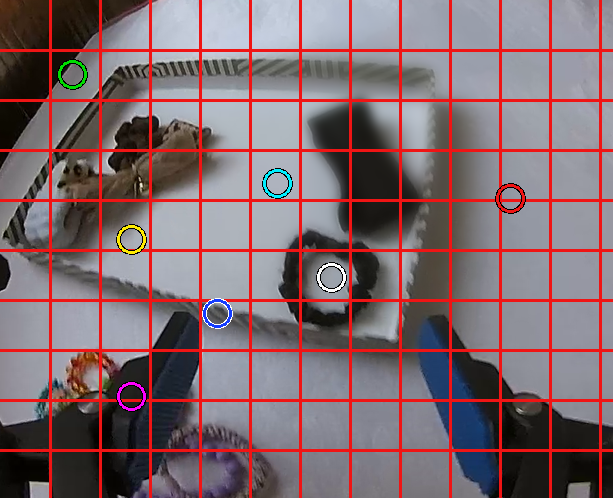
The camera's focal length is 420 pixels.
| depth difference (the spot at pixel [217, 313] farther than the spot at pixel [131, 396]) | 15.9 centimeters. |
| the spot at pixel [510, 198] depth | 27.6 centimeters. |
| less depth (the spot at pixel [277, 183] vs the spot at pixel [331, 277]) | The spot at pixel [331, 277]. |
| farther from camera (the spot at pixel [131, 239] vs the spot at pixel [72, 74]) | The spot at pixel [72, 74]. |
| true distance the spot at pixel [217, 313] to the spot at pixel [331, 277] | 7.7 centimeters. |
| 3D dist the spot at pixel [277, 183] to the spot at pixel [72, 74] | 36.7 centimeters. |
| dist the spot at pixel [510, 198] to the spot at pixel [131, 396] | 27.8 centimeters. |
